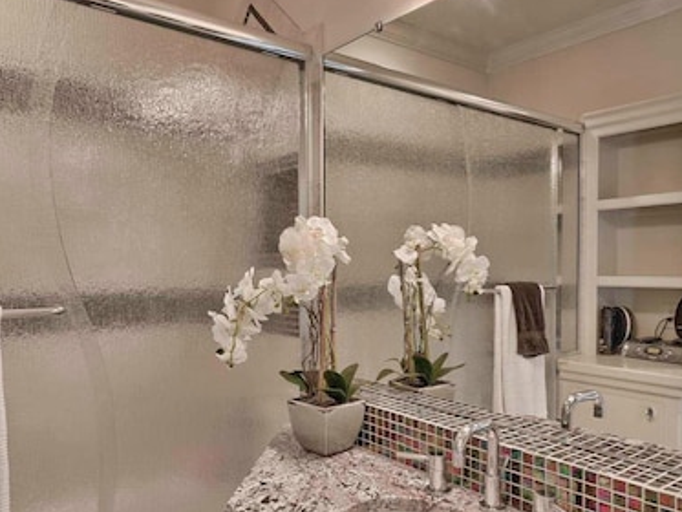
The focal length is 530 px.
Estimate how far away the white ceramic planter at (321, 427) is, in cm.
122.9
